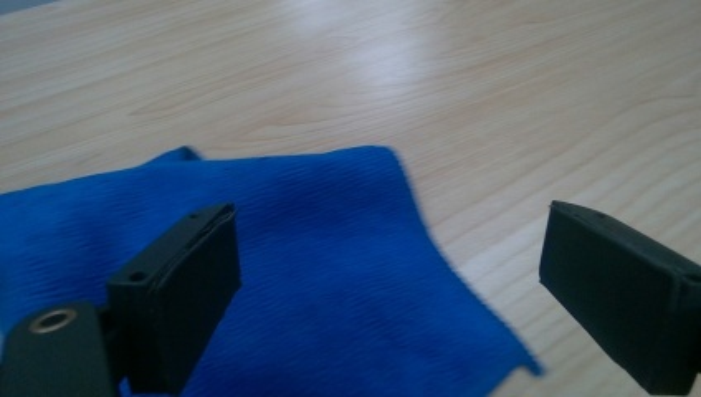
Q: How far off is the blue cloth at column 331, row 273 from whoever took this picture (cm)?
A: 15.1 centimetres
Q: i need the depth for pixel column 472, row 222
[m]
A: 0.166 metres
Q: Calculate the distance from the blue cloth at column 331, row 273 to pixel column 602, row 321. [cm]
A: 9.7 centimetres
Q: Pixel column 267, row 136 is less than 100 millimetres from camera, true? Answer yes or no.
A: no
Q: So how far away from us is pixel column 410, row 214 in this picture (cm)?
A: 16.8 centimetres
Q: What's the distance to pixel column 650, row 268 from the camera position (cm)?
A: 6.5 centimetres
